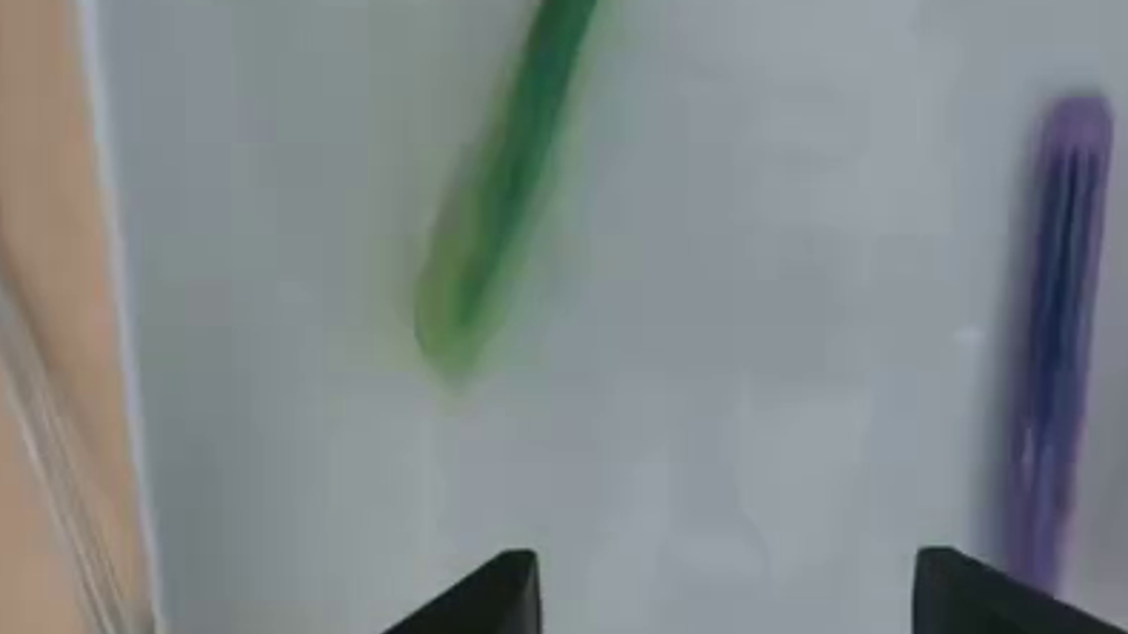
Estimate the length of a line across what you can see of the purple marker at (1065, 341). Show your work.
True size: about 1.1 cm
Edges: (1022, 337), (1090, 344)
Apparent size = sqrt((1090 - 1022)^2 + (344 - 337)^2) = 68 px
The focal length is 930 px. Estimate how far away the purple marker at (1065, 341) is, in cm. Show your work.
Depth = focal length * true size / apparent size = 930 * 1.1 / 68 = 15.0 cm
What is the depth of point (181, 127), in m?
0.145
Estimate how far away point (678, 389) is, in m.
0.156
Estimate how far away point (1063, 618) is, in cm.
8.6
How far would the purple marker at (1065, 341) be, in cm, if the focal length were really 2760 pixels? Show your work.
Depth = focal length * true size / apparent size = 2760 * 1.1 / 68 = 44.6 cm
